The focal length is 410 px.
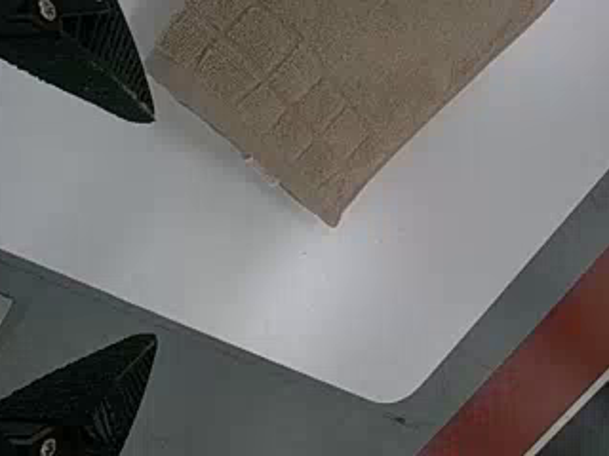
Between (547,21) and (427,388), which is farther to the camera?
(427,388)

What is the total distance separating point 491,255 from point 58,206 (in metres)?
0.360

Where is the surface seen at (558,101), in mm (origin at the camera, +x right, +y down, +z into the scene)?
(216, -108, 340)

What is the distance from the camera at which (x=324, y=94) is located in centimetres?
26.5

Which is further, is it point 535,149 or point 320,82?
point 535,149

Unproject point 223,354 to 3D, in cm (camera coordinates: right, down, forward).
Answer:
(-26.1, 41.0, 134.7)

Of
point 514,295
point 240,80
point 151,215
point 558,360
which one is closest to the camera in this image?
point 240,80

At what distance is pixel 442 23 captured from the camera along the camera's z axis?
274mm

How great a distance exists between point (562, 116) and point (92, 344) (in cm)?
123.2

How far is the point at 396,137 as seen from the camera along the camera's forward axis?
0.301 meters

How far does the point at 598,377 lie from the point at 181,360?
233.0cm

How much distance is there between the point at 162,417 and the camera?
1.382 meters

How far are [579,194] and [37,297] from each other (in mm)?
1194

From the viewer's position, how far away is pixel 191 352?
1.303 m

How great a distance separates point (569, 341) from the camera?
201.9 cm

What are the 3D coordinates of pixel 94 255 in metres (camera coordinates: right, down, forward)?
(-0.138, 0.018, 0.275)

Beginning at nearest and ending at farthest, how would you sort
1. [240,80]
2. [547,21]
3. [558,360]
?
1. [240,80]
2. [547,21]
3. [558,360]

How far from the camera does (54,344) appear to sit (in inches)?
45.25

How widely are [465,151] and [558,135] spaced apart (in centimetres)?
9.9

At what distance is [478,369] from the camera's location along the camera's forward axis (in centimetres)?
186.2

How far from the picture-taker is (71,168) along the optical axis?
249mm

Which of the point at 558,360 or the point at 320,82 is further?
the point at 558,360

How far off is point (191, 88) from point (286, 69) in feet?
0.188
